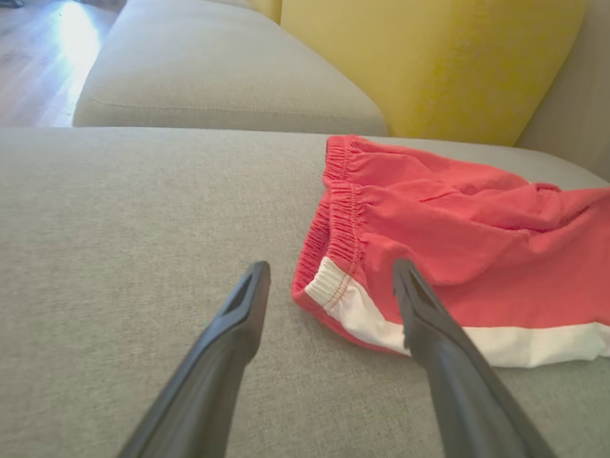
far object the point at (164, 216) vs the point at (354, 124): point at (354, 124)
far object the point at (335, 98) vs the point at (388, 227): point at (335, 98)
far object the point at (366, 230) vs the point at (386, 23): point at (386, 23)
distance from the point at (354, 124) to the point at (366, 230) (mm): 469
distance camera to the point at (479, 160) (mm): 412
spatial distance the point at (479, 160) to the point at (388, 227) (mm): 309
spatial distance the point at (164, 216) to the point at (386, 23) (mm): 704
